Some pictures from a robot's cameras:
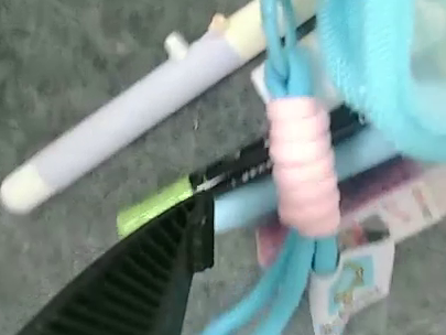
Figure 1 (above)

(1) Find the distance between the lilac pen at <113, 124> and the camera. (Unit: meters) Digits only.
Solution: 0.13
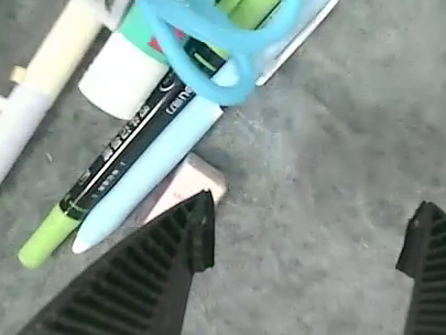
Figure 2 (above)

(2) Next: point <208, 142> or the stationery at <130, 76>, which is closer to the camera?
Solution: stationery at <130, 76>
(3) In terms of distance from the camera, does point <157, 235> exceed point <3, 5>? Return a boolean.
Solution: false
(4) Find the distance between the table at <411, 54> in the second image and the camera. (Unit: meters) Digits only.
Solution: 0.16
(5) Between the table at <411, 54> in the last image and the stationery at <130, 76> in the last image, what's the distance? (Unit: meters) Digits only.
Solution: 0.09
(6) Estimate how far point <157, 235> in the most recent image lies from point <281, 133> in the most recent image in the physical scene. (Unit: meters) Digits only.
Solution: 0.07
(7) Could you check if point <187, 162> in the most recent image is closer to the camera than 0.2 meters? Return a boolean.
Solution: true
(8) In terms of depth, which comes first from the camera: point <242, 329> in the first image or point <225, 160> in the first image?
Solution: point <225, 160> in the first image
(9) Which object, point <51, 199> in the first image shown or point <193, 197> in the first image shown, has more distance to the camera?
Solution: point <51, 199> in the first image shown
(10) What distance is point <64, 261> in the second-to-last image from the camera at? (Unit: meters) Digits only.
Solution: 0.16
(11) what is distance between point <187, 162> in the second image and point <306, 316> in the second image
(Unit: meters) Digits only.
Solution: 0.08
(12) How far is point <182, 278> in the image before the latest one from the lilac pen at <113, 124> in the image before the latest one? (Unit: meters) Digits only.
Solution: 0.05
